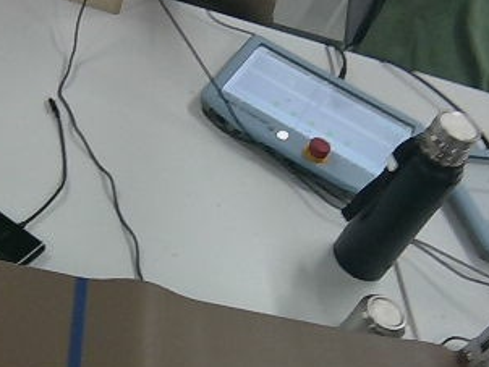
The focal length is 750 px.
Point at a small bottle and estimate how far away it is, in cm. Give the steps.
Pixel: (399, 201)
Opposite edges: (343, 266), (465, 117)
Span in the image = √((465 − 343)² + (266 − 117)²) = 193 px
Real span ≈ 22.2 cm
Distance from the camera = focal length × real span / span in the image = 750 × 22.2 / 193 = 86.3 cm
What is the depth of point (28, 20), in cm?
102.0
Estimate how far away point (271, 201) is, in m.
0.939
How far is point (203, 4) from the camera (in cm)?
126.3
